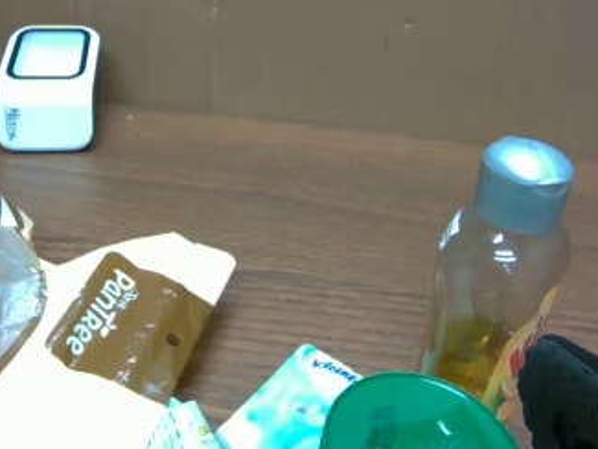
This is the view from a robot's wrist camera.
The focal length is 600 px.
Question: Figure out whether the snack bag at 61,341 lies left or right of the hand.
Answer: Left, no doubt.

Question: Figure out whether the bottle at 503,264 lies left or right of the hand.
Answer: Right, no doubt.

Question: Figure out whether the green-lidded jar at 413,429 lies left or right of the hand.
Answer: Right, no doubt.

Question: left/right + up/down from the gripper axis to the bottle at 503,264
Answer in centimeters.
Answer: The sideways and vertical offset from the gripper's axis to the bottle at 503,264 is 9.8 cm right and 6.1 cm down.

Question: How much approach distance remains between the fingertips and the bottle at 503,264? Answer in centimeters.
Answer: Still 11.1 cm.

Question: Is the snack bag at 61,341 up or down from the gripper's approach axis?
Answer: In gripper coordinates, pointing straight at the snack bag at 61,341 requires the gripper to move down.

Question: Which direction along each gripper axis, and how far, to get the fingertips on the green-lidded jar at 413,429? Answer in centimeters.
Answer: It's 5.9 cm right, 10.1 cm down and 7.2 cm forward.

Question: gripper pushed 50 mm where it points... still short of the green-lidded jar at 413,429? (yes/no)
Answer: Yes

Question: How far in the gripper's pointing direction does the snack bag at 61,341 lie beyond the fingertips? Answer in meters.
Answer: Around 0.143 m forward.

